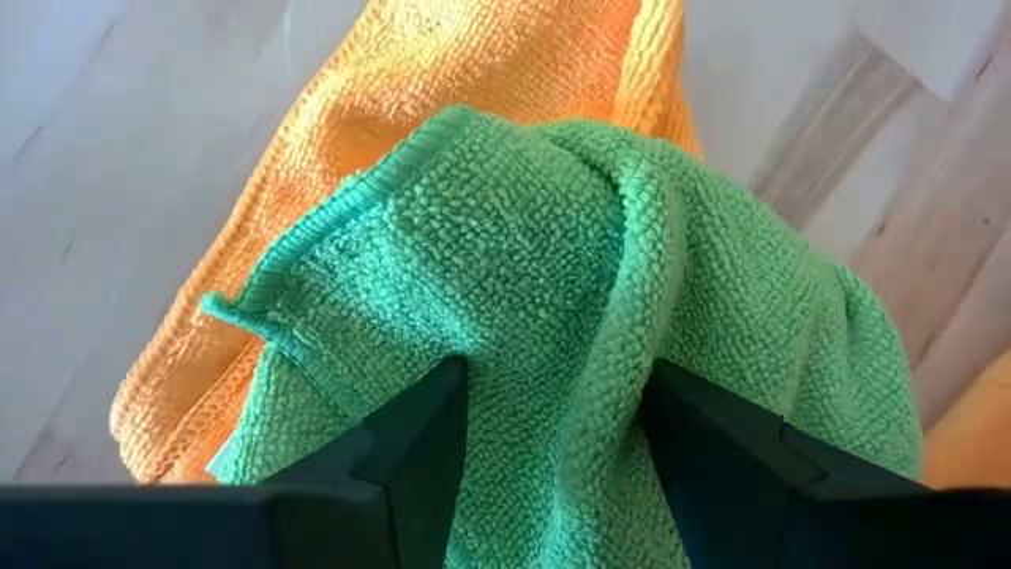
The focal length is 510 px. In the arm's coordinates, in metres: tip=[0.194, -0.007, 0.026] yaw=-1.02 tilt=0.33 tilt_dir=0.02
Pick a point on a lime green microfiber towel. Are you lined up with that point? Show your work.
Lime green microfiber towel: pixel (537, 253)
Going straight down, the gripper lands at: (557, 378)
Offset right in the image ≈ -0.007 m
Offset up in the image ≈ 0.027 m
Image right, in the arm's axes = (cos(yaw), sin(yaw)) = (cos(-1.02), sin(-1.02)) = (0.523, -0.852)
Image up, in the arm's axes = (-sin(yaw), cos(yaw)) = (0.852, 0.523)
Move = offset right * image right + offset up * image up = -0.007 * (0.523, -0.852) + 0.027 * (0.852, 0.523) = (0.019, 0.020) m
Goal = tip + move = (0.194, -0.007) + (0.019, 0.020) = (0.213, 0.013) m
Distance to move = sqrt(0.019^2 + 0.020^2) = 0.028 m
Lined up (within 0.02 m)? 0.028 >= 0.02, so no
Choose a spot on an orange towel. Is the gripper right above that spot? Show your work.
Orange towel: pixel (395, 95)
Going straight down, the gripper lands at: (557, 378)
Offset right in the image ≈ -0.033 m
Offset up in the image ≈ 0.063 m
Image right, in the arm's axes = (cos(yaw), sin(yaw)) = (cos(-1.02), sin(-1.02)) = (0.523, -0.852)
Image up, in the arm's axes = (-sin(yaw), cos(yaw)) = (0.852, 0.523)
Move = offset right * image right + offset up * image up = -0.033 * (0.523, -0.852) + 0.063 * (0.852, 0.523) = (0.036, 0.061) m
Goal = tip + move = (0.194, -0.007) + (0.036, 0.061) = (0.230, 0.054) m
Distance to move = sqrt(0.036^2 + 0.061^2) = 0.071 m
Lined up (within 0.02 m)? 0.071 >= 0.02, so no
